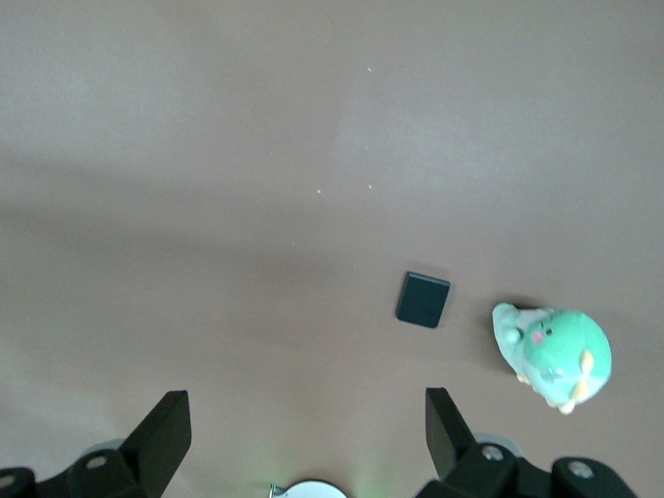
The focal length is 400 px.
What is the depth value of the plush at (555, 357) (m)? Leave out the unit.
0.504
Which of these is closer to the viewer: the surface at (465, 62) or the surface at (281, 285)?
surface at (465, 62)
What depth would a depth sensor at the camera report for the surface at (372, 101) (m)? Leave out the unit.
0.622
